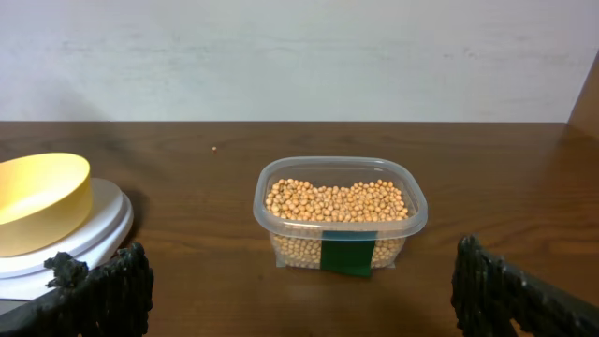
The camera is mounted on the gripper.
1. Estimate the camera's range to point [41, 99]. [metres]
0.589 m.
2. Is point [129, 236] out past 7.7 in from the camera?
Yep.
